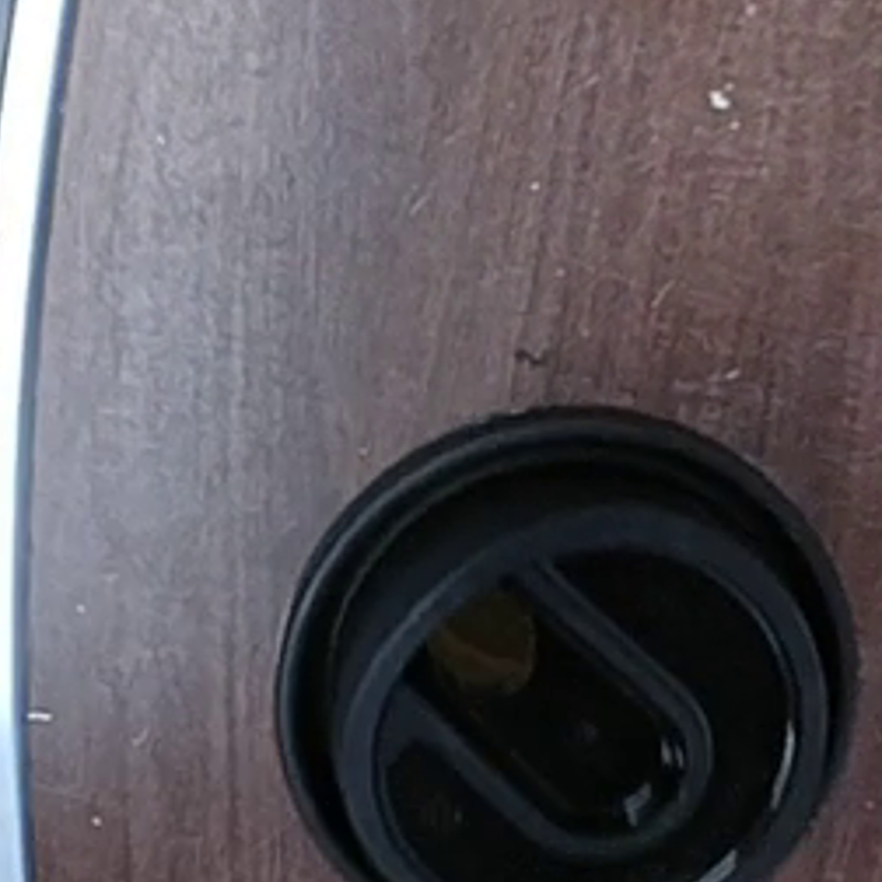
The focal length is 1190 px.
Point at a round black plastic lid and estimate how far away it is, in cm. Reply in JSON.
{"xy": [565, 684], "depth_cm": 16.6}
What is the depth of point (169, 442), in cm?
27.3
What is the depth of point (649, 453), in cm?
16.6
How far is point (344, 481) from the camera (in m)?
0.279
